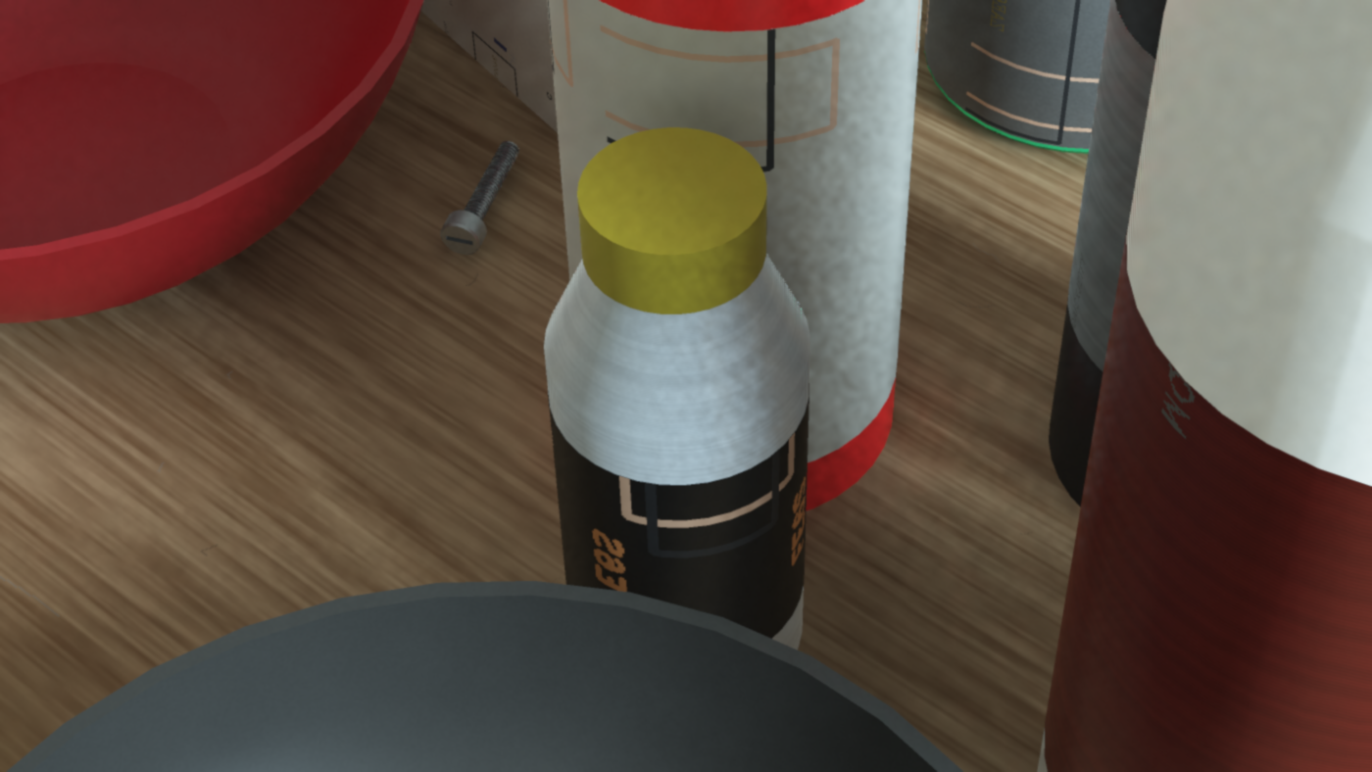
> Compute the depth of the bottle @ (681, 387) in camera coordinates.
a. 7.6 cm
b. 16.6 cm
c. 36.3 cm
c. 36.3 cm
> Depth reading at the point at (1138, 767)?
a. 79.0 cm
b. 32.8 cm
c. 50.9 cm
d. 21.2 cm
b. 32.8 cm
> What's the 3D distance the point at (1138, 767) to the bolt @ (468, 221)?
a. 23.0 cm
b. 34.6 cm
a. 23.0 cm
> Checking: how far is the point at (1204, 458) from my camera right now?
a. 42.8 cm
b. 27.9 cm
b. 27.9 cm
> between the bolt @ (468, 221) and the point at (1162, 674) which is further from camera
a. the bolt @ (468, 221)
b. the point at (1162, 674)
a. the bolt @ (468, 221)
